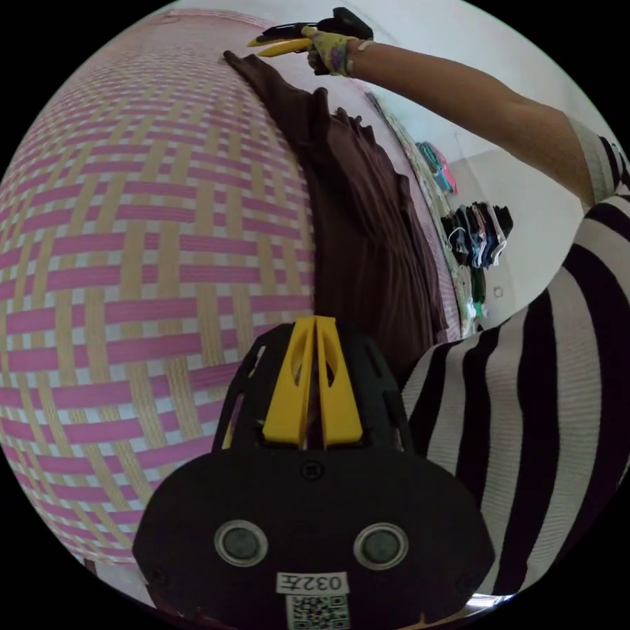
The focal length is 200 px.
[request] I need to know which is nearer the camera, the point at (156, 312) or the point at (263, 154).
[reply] the point at (156, 312)
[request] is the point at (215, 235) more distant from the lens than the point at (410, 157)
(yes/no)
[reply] no
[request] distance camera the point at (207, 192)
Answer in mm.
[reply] 169 mm
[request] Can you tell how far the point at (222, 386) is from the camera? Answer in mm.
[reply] 156 mm
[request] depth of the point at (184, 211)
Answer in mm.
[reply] 152 mm
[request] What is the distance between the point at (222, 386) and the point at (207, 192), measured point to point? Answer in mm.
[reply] 197 mm
